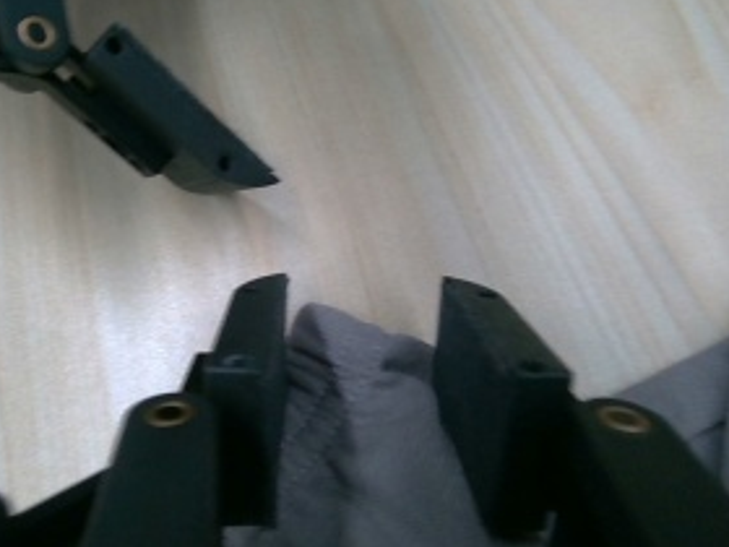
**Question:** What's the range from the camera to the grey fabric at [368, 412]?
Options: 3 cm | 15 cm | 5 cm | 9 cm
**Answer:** 9 cm

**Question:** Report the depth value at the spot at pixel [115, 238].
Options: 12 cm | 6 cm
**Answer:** 12 cm

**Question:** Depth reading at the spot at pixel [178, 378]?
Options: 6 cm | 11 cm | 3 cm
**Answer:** 11 cm

